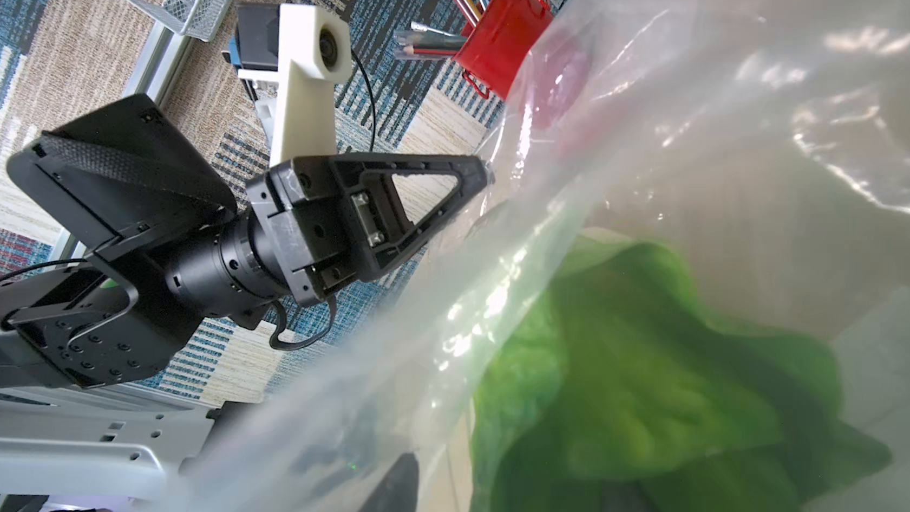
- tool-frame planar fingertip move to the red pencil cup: right: 0.1 in, up: 5.0 in
